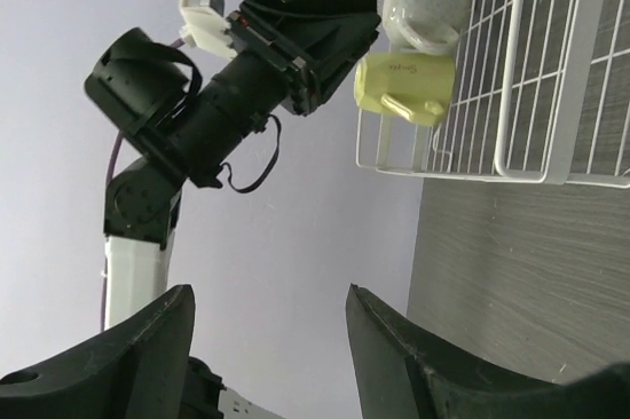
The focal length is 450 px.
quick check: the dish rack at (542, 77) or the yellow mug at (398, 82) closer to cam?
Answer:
the dish rack
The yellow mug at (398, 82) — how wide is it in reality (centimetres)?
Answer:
Something like 8.1 cm.
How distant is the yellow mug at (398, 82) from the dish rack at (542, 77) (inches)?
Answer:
Roughly 6.3 in in a straight line.
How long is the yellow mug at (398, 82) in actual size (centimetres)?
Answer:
Maybe 12.0 cm.
